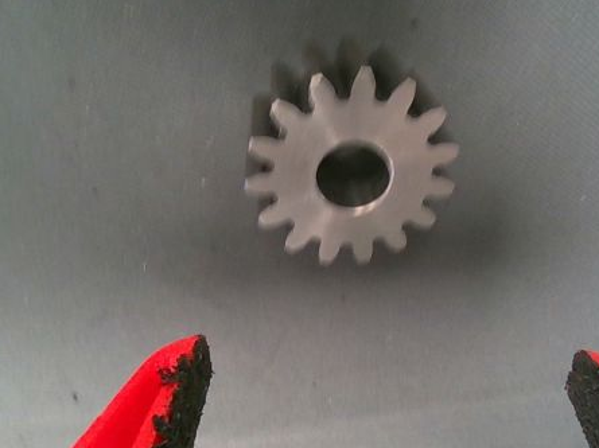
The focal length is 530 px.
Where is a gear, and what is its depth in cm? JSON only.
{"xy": [353, 164], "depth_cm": 11.7}
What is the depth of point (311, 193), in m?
0.12
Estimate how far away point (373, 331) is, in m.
0.16
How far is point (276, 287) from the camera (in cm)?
14.8
